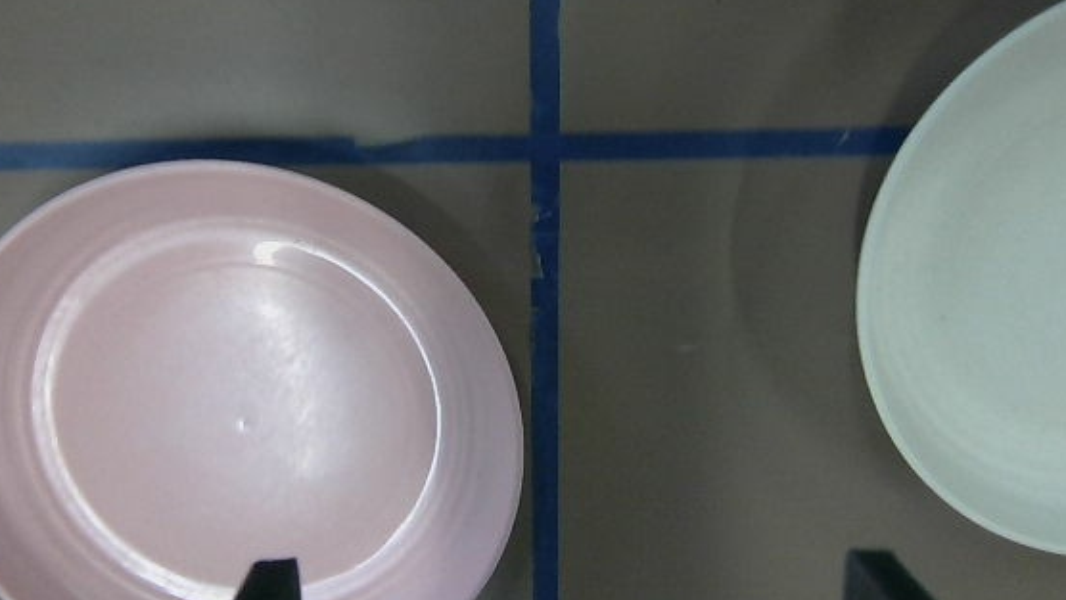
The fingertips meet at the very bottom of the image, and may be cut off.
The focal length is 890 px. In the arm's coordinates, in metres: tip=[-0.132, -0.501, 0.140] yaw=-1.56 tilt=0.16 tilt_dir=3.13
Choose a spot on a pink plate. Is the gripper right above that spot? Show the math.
Pink plate: at (227, 428)
Where the gripper would land: (536, 314)
Error right in the image: about -0.107 m
Error up in the image: about -0.040 m
Image right, in the arm's axes = (cos(yaw), sin(yaw)) = (cos(-1.56), sin(-1.56)) = (0.011, -1.000)
Image up, in the arm's axes = (-sin(yaw), cos(yaw)) = (1.000, 0.011)
Move = error right * image right + error up * image up = -0.107 * (0.011, -1.000) + (-0.040) * (1.000, 0.011) = (-0.041, 0.107) m
Target = tip + move = (-0.132, -0.501) + (-0.041, 0.107) = (-0.173, -0.394) m
Length of the move = sqrt((-0.041)^2 + 0.107^2) = 0.115 m
Lined up (within 0.02 m)? 0.115 >= 0.02, so no
